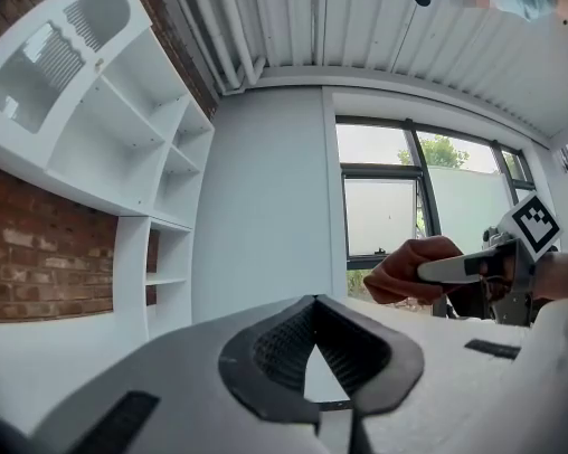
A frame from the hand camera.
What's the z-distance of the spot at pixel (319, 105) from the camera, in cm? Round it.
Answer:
That's 131 cm.
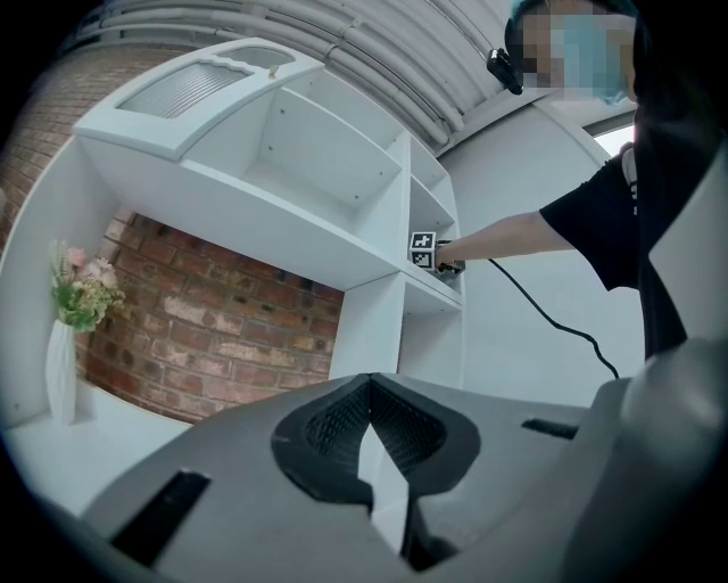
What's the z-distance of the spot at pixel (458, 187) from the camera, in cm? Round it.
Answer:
That's 105 cm.
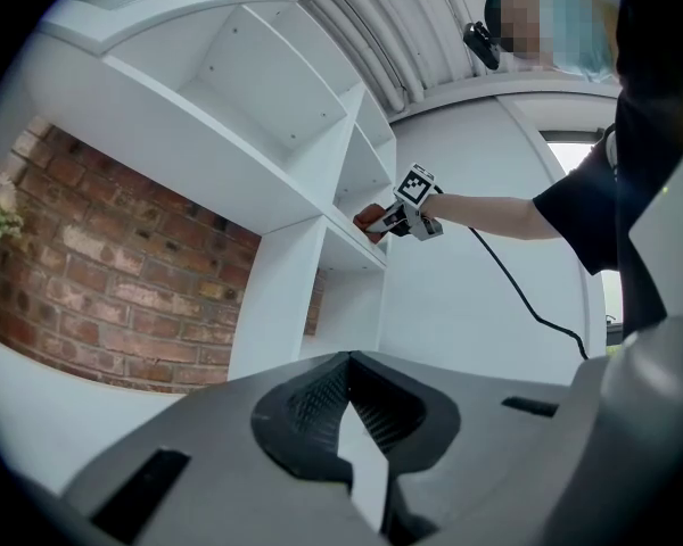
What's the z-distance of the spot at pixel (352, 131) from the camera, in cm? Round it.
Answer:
That's 41 cm.
